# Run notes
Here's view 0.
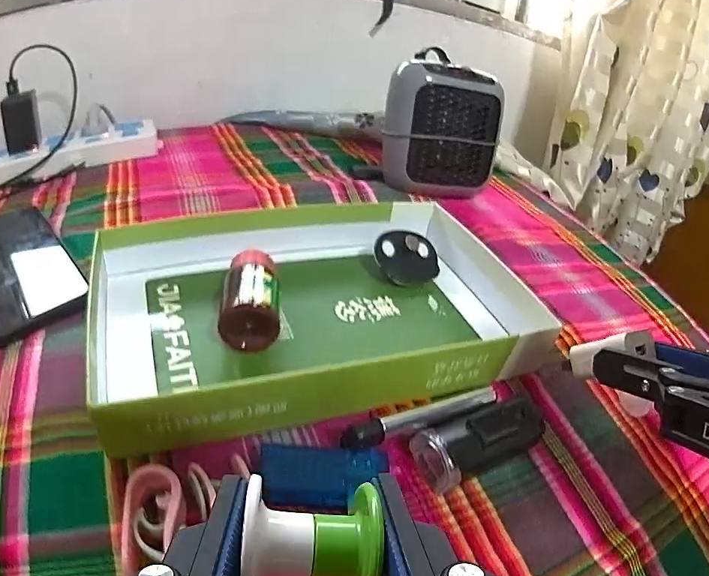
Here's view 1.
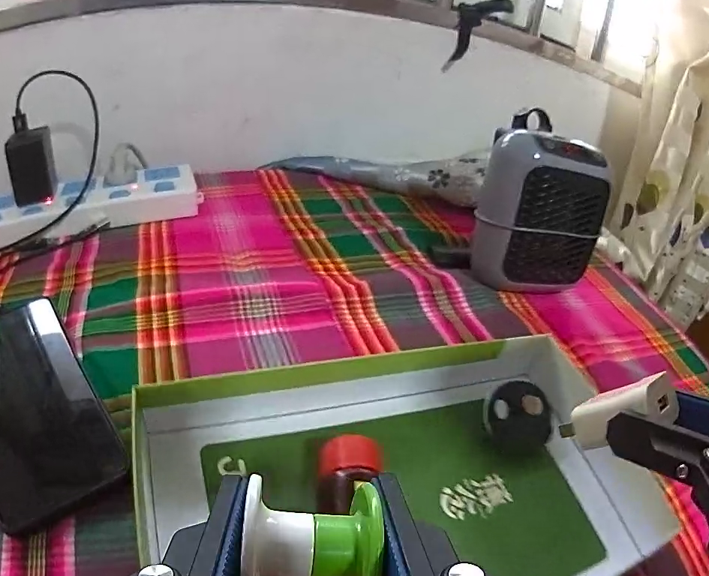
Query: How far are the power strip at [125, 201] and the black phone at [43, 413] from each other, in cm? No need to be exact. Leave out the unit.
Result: 23
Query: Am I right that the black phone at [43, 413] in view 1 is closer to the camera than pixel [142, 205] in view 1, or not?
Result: yes
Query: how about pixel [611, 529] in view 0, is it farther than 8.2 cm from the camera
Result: yes
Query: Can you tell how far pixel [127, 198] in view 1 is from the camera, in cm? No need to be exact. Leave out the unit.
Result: 37
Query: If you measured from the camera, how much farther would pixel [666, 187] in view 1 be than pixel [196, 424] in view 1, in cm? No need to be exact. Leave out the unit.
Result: 32
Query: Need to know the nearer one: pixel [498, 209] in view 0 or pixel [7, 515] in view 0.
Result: pixel [7, 515] in view 0
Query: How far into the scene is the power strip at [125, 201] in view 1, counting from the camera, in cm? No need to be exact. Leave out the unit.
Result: 37
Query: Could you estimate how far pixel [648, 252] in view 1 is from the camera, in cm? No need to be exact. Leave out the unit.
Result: 57
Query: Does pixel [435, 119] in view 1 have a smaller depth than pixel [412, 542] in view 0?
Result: no
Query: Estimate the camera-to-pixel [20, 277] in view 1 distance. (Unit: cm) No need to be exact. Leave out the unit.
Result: 30
